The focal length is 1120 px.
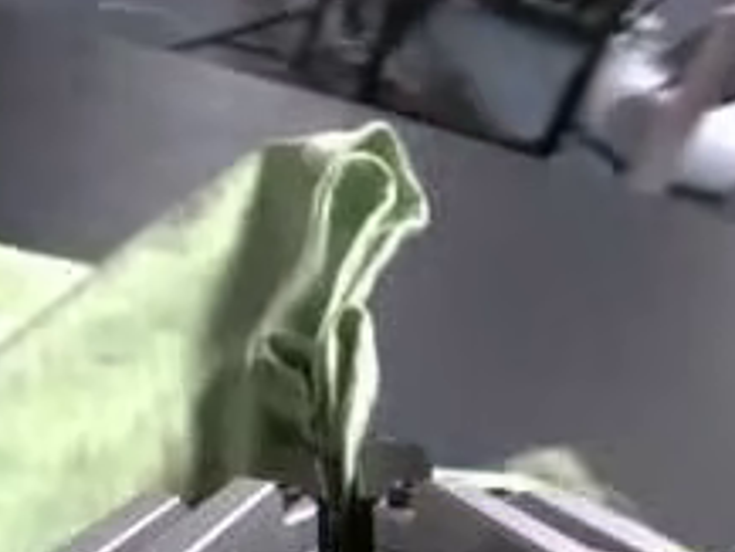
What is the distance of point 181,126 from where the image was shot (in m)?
0.553

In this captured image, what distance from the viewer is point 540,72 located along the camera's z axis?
3551 millimetres

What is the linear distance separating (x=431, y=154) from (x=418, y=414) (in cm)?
23.5

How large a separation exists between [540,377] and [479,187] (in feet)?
0.541

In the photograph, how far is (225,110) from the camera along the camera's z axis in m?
0.585

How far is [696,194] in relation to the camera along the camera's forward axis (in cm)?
304.7

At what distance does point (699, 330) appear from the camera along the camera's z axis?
1.947 ft

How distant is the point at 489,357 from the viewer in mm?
494

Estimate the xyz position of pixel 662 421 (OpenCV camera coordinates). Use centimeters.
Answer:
(12.9, 6.3, 50.8)

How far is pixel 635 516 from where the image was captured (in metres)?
0.444

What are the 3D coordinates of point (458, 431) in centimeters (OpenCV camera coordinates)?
(3.5, 6.0, 44.2)

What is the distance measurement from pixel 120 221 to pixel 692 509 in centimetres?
26.1

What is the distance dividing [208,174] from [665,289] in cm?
26.1

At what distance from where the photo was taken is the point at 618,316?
1.879 feet

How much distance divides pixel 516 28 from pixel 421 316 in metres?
3.488

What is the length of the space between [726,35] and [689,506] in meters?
1.499

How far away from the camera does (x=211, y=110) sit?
1.901 feet

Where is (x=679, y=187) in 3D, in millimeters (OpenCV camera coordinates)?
(828, -239, 3029)
